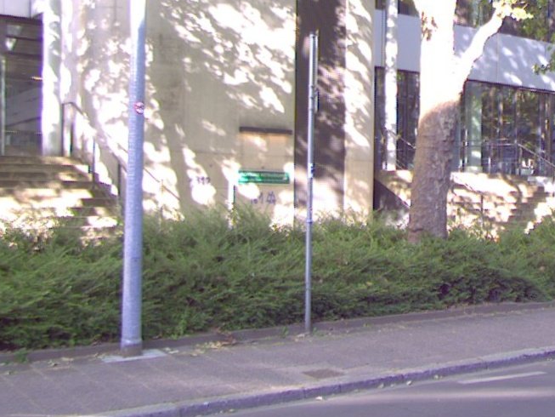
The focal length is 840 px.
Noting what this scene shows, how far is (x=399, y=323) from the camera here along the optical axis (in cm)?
984

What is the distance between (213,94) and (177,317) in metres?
9.45

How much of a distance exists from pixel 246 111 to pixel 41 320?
10.4 metres

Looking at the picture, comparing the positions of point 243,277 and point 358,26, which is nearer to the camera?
point 243,277

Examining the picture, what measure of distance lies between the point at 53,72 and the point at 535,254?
9.95m

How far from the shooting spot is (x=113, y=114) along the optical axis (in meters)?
17.3

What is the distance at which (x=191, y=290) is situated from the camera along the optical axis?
9261mm

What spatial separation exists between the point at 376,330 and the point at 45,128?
988cm

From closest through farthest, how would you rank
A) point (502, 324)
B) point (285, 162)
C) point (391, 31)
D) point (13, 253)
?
point (13, 253) → point (502, 324) → point (285, 162) → point (391, 31)

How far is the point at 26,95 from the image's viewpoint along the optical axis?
22989 millimetres

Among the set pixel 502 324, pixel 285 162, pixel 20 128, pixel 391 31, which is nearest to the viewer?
pixel 502 324

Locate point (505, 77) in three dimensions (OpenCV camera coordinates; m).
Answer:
(7.89, -4.39, 28.51)

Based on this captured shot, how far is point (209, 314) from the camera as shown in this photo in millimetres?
9093

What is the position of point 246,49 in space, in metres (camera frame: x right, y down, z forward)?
(-0.62, -3.21, 18.16)

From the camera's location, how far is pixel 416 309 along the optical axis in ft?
33.9

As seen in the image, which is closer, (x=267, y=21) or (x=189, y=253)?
(x=189, y=253)

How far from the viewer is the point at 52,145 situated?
56.5ft

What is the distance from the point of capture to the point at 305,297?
31.5ft

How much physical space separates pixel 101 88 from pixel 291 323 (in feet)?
30.7

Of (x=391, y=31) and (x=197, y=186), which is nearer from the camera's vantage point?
(x=197, y=186)

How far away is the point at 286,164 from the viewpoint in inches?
734

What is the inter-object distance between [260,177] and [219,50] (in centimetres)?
267

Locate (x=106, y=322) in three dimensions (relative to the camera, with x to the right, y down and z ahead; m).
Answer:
(-1.60, 1.06, 8.53)
